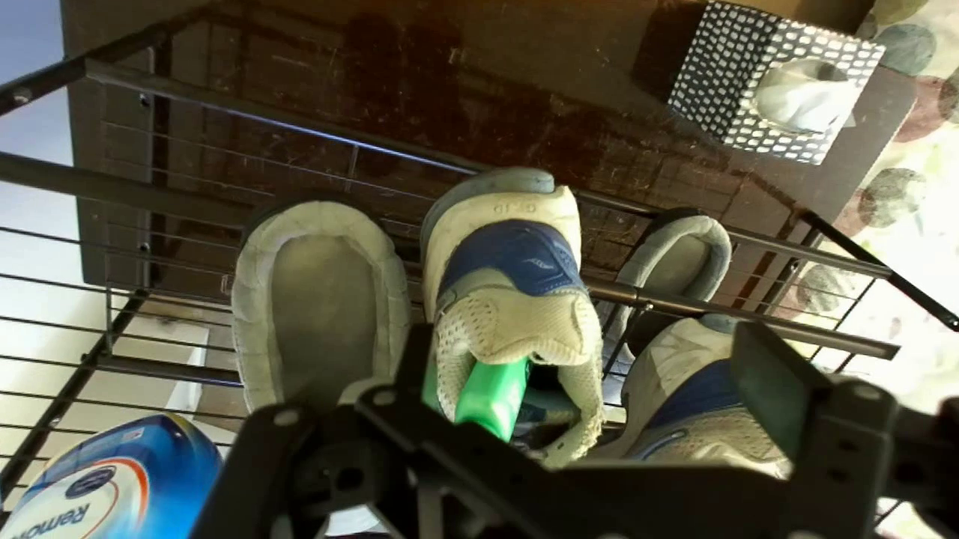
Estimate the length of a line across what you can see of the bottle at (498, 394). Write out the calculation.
True size ≈ 2.8 cm
Opposite edges: (465, 384), (522, 402)
Size in the image = √((522 - 465)² + (402 - 384)²) = 60 px
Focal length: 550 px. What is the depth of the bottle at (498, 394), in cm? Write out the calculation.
Depth = focal length · true size / size in the image = 550 · 2.8 / 60 = 25.7 cm
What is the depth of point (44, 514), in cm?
30.6
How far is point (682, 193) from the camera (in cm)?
68.6
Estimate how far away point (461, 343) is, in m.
0.248
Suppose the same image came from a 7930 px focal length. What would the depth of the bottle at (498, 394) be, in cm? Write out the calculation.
Depth = focal length · true size / size in the image = 7930 · 2.8 / 60 = 370.1 cm
